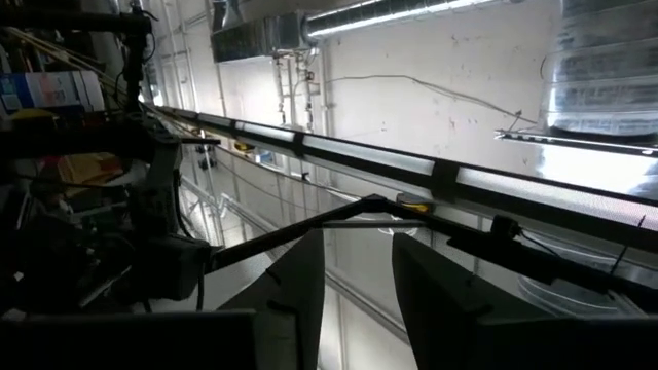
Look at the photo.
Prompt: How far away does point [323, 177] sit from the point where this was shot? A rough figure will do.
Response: 3.2 m

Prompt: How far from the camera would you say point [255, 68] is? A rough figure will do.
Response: 3.9 m

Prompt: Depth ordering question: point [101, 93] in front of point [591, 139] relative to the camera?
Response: yep

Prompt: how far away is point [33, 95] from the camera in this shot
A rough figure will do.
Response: 0.8 m

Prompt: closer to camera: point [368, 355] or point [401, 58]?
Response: point [401, 58]

